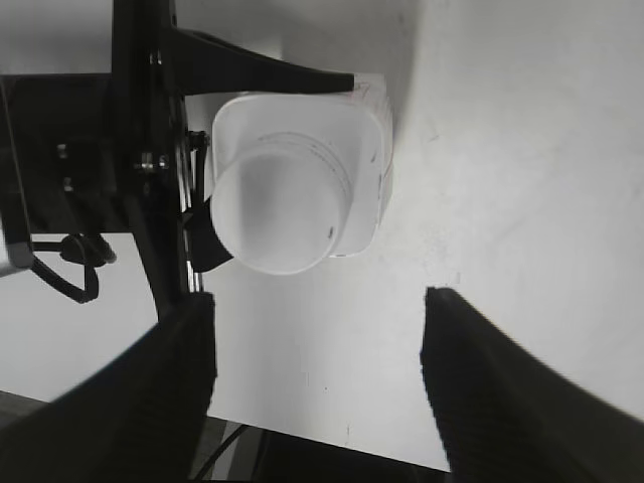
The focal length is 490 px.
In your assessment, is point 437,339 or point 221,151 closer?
point 437,339

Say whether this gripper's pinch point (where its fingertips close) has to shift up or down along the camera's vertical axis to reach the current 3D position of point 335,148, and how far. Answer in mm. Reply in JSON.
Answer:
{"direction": "up", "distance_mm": 49}

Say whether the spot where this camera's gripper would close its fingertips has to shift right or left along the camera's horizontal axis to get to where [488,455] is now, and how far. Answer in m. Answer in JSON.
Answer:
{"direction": "right", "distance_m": 0.028}

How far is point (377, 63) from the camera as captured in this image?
23.8 cm

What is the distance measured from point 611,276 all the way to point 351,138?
171 mm

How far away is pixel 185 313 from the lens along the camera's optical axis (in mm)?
103

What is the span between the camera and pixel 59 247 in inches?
10.37

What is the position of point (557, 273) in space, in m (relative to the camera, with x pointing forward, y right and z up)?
(0.255, 0.120, -0.026)

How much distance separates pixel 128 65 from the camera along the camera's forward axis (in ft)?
0.612

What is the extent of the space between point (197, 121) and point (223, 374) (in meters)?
0.175

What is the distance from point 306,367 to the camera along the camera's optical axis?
0.322m

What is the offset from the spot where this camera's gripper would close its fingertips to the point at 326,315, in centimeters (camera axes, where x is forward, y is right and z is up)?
(18.1, 0.3, -3.1)

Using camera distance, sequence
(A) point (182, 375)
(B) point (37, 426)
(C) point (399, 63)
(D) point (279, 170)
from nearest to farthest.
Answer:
(B) point (37, 426) < (A) point (182, 375) < (D) point (279, 170) < (C) point (399, 63)

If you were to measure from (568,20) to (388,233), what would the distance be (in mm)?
129

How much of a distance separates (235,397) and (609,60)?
0.978 ft

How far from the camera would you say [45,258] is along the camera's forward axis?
0.335 meters

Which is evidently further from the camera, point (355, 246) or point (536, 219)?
point (536, 219)

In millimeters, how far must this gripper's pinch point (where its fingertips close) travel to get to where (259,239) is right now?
36

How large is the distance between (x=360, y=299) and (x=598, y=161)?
5.60 inches

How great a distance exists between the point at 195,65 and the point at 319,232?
0.288 feet

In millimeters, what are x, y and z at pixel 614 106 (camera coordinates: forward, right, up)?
(219, 128, 52)

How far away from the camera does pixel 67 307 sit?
0.356 m

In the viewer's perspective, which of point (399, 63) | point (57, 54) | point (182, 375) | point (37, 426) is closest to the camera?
point (37, 426)

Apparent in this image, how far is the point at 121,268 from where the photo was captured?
0.329 m

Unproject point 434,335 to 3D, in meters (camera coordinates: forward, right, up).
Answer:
(0.109, 0.024, -0.025)

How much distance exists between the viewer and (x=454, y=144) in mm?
243

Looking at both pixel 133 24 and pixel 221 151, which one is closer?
pixel 221 151
